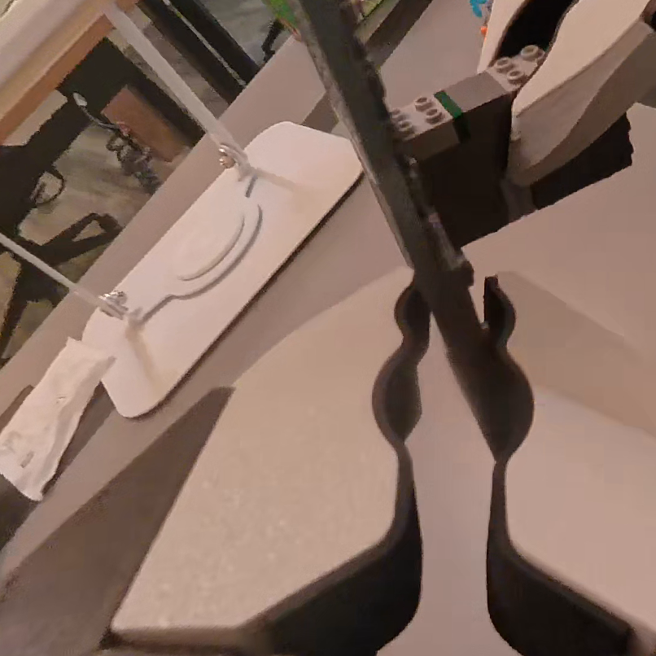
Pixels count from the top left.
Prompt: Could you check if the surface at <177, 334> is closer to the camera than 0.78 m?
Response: Yes

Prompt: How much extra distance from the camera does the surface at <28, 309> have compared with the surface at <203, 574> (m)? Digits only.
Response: 2.667

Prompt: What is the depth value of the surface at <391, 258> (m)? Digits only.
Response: 0.356

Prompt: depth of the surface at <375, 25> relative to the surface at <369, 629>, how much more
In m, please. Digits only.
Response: 0.476

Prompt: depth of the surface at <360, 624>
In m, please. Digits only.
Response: 0.071

